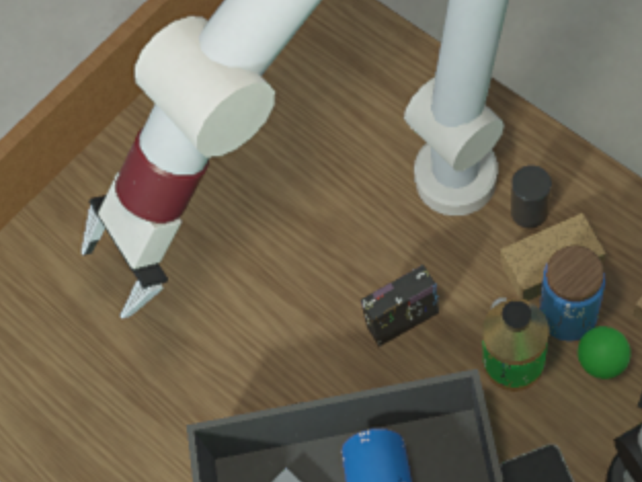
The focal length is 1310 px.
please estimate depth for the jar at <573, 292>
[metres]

1.34 meters

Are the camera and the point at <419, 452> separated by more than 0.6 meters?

Yes

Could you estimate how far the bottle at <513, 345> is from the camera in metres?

1.33 meters

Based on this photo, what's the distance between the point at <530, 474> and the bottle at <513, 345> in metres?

0.15 meters

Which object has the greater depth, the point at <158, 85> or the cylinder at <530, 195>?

The cylinder at <530, 195>

